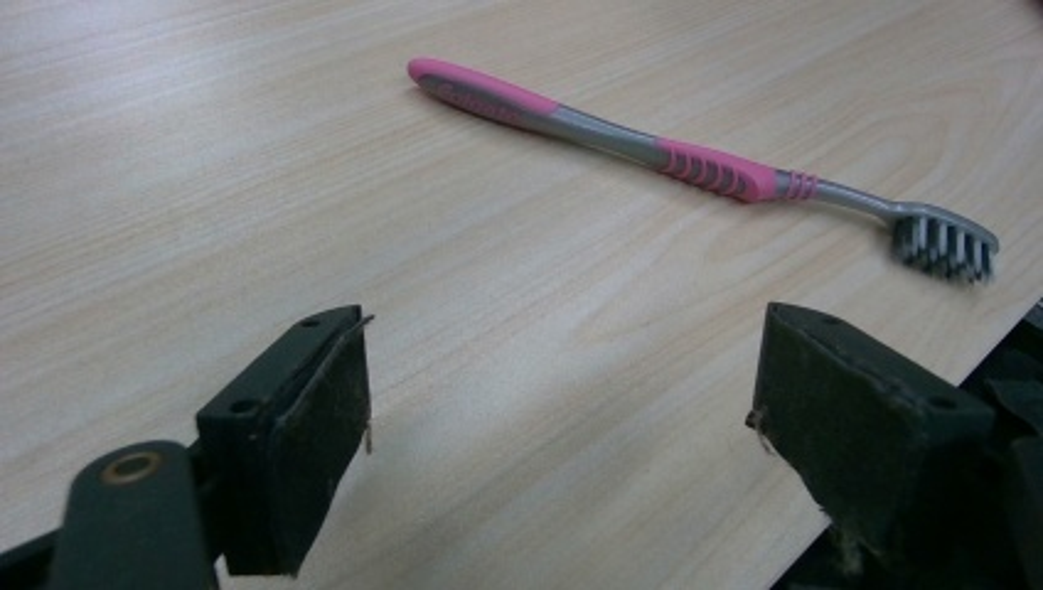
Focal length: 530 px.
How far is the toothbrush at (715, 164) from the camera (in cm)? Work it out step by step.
Actual size ≈ 21.6 cm
Edge pixels: (416, 59), (991, 261)
Apparent size = √((991 - 416)² + (261 - 59)²) = 609 px
Distance from the camera = focal length × actual size / apparent size = 530 × 21.6 / 609 = 18.8 cm
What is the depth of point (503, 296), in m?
0.159
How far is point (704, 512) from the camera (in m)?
0.137
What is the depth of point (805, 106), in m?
0.223
